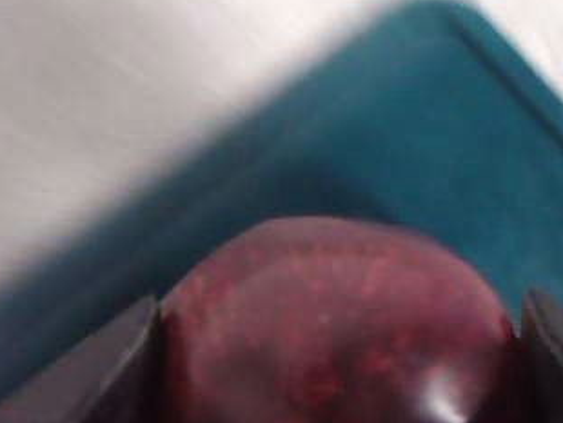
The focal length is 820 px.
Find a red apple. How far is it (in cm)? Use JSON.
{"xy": [345, 414], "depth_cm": 10.0}
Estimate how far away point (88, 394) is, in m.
0.09
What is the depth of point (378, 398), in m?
0.10
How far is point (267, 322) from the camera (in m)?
0.10
